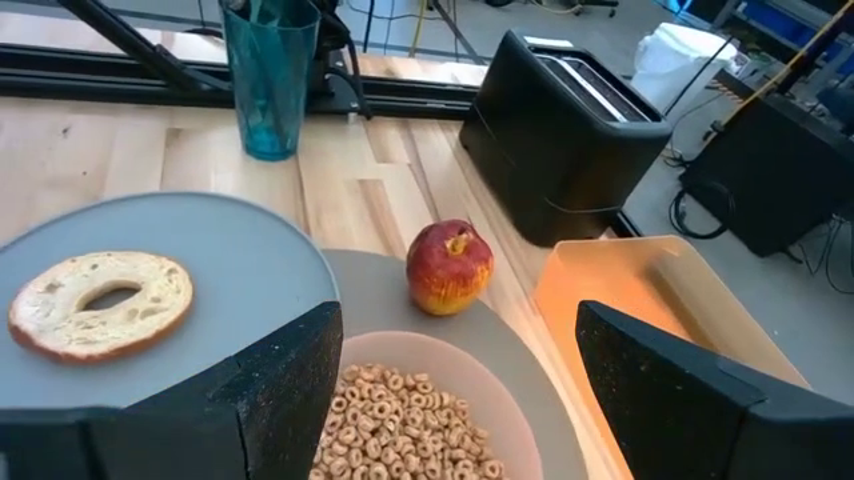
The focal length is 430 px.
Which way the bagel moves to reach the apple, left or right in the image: right.
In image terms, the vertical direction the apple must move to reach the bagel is down.
